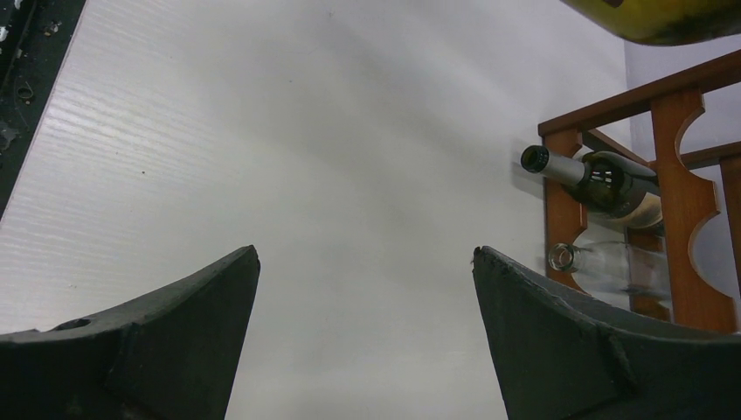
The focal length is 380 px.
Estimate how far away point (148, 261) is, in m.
0.206
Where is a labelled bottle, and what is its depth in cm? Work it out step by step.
Position in the image: (598, 262)
Edge pixels: (607, 293), (615, 242)
Size in pixels = √((615 - 607)² + (293 - 242)²) = 52 px
Actual size ≈ 5.6 cm
Distance = focal length · actual size / size in pixels = 380 · 5.6 / 52 = 40.9 cm
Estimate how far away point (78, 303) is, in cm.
18.6
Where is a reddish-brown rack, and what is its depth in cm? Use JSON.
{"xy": [668, 98], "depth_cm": 35.2}
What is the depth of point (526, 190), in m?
0.422
